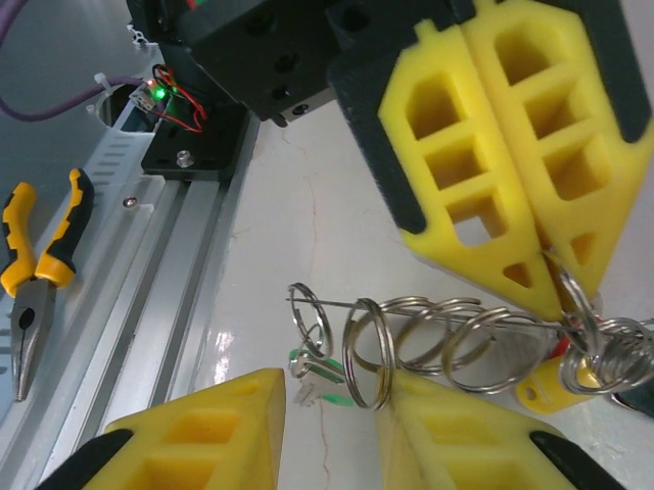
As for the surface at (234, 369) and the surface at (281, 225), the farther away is the surface at (281, 225).
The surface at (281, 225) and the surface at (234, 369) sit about 10cm from each other.
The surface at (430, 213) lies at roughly 8cm from the camera.
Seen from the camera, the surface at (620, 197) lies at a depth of 8cm.
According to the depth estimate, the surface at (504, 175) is 8cm from the camera.
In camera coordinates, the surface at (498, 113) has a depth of 8cm.
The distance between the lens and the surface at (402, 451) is 7cm.
